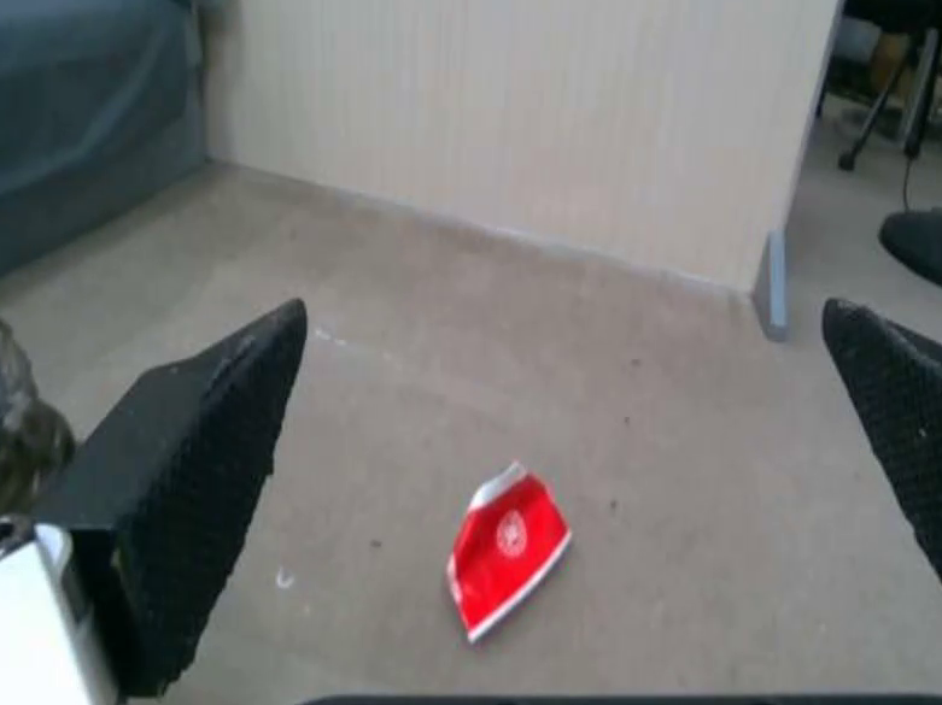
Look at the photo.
depth of the red-and-white paper carton
Approximately 0.649 metres.
How long is the red-and-white paper carton please?
Roughly 0.147 metres.
